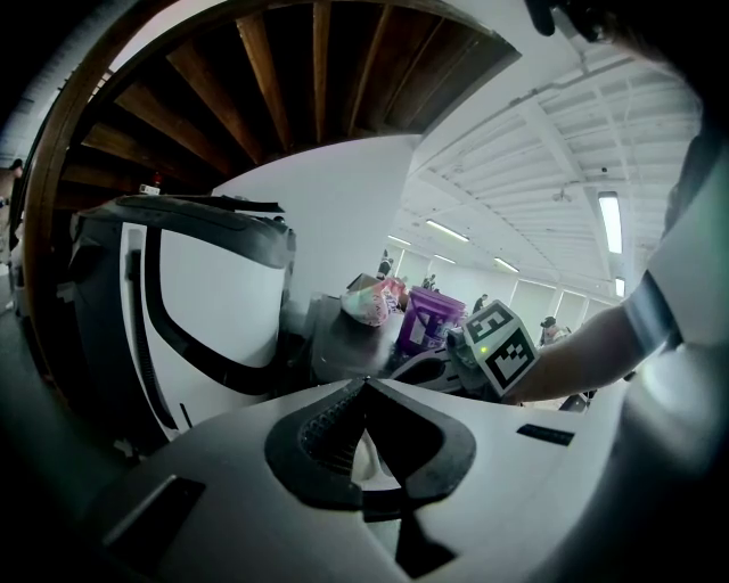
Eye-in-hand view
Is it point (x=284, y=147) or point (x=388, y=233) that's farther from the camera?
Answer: Comparing how far point (x=284, y=147) and point (x=388, y=233) are from the camera, the farther is point (x=388, y=233).
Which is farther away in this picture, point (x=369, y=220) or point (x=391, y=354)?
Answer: Out of point (x=369, y=220) and point (x=391, y=354), the one further from the camera is point (x=369, y=220).
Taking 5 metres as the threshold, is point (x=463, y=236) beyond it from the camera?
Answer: nope
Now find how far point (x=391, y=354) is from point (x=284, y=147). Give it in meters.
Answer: The distance of point (x=284, y=147) from point (x=391, y=354) is about 1.67 metres.
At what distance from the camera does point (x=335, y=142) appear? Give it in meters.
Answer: From the viewpoint of this photo, point (x=335, y=142) is 1.24 metres away.
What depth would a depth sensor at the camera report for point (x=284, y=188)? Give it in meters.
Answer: As far as I can tell, point (x=284, y=188) is 1.29 metres from the camera.
